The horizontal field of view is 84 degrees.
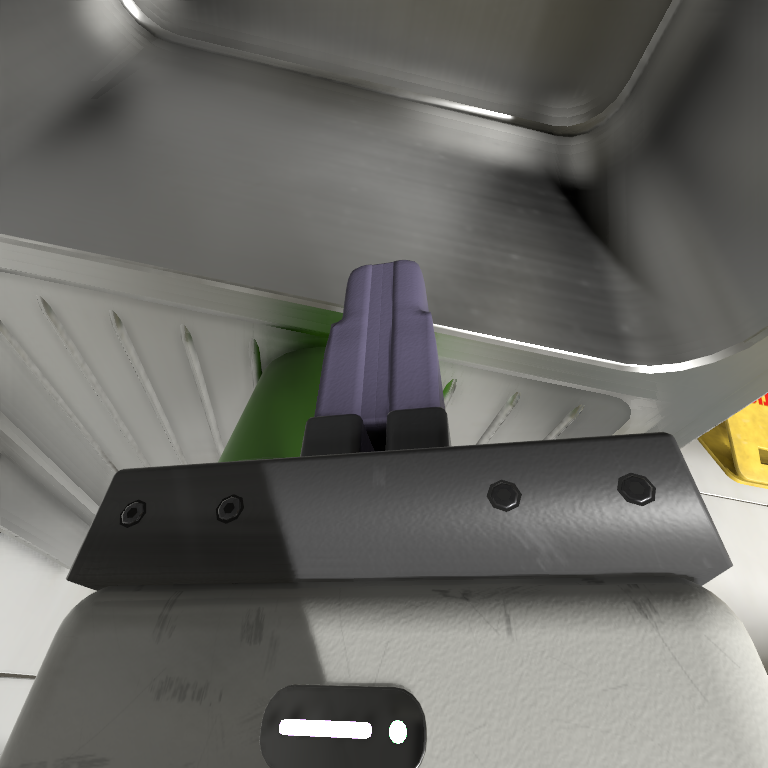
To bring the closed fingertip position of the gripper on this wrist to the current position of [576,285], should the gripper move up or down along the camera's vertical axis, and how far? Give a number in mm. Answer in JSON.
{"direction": "up", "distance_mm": 44}

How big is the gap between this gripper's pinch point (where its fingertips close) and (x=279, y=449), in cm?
12.0

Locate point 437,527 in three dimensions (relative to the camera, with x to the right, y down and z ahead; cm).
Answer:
(0.8, 2.0, 6.0)

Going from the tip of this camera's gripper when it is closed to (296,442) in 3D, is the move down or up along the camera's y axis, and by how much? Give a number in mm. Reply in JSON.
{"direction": "down", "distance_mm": 52}

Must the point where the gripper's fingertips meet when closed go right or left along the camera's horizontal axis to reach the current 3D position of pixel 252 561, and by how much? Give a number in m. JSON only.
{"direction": "left", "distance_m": 0.023}

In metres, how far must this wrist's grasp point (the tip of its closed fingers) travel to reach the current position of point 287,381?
0.141

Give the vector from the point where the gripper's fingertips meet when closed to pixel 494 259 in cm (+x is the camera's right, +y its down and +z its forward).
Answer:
(7.1, -6.2, 15.3)

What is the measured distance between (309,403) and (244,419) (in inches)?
1.81

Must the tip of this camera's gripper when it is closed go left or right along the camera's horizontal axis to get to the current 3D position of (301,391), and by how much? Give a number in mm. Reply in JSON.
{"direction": "left", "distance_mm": 51}

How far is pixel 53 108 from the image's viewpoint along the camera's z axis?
0.964 feet

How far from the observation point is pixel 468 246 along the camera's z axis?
286mm

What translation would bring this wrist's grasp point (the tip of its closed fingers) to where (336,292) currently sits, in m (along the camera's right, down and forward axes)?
(-0.031, -0.031, 0.113)

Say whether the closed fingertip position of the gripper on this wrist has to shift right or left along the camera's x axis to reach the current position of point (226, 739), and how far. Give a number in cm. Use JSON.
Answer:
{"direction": "left", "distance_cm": 2.2}

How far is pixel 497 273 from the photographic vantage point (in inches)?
10.83

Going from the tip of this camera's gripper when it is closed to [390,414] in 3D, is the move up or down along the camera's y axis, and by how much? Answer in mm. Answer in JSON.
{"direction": "down", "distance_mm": 27}

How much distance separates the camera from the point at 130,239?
23.9 cm

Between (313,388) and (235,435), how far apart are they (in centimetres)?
5.4

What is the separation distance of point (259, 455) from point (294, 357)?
2.94 inches

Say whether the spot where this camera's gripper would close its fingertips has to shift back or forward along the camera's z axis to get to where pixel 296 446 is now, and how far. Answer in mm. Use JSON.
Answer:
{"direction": "forward", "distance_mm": 89}

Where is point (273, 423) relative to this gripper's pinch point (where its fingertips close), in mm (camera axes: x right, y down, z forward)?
(-64, 43, 103)
